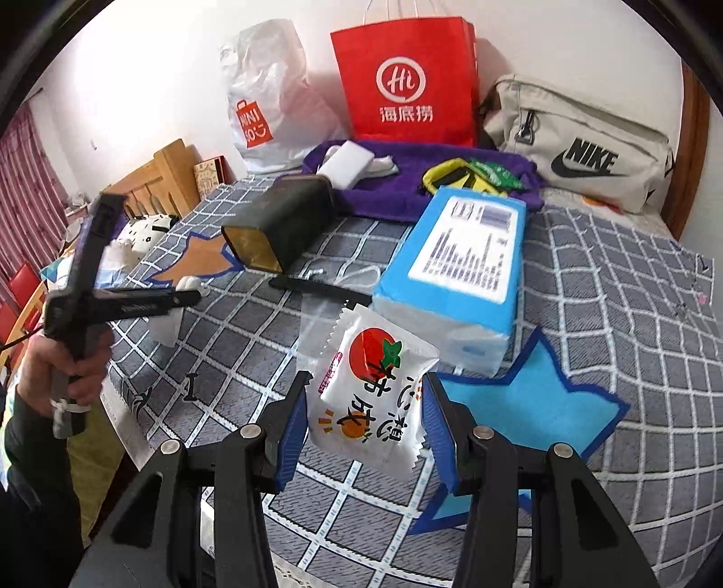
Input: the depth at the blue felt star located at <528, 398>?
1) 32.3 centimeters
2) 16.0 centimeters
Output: 2)
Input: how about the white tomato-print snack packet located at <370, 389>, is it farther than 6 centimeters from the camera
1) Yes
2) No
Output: 1)
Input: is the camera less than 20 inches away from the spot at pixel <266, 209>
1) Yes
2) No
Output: 1)
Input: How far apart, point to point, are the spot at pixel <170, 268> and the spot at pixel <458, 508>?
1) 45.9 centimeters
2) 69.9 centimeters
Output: 1)
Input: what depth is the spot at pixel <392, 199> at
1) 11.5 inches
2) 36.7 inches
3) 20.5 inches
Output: 1)
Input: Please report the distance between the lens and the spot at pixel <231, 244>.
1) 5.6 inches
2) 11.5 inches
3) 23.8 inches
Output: 2)
